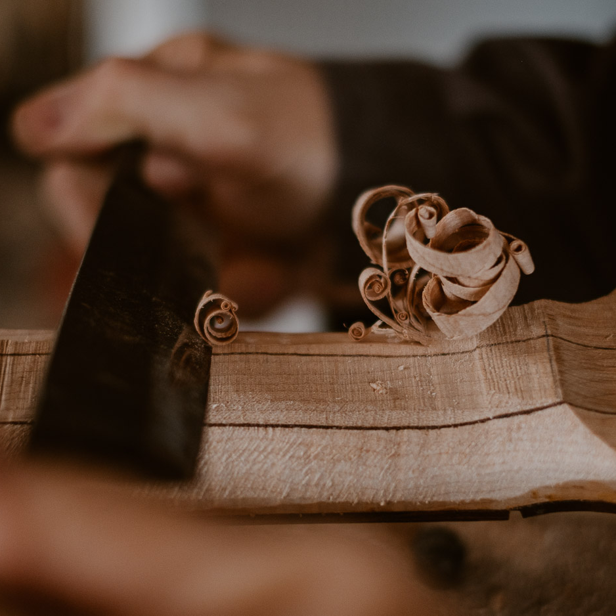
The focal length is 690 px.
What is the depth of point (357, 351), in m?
0.197
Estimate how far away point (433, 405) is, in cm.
18.9
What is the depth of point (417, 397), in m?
0.190
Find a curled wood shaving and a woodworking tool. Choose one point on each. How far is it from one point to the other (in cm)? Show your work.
Curled wood shaving: pixel (433, 268), depth: about 18.1 cm
Woodworking tool: pixel (133, 340), depth: about 18.4 cm
Offset in the image plane: about 8.1 cm
Depth offset = 18.4 - 18.1 = 0.3 cm
Total distance = sqrt(offset in the image plane^2 + depth offset^2) = sqrt(8.1^2 + 0.3^2) = 8.1 cm
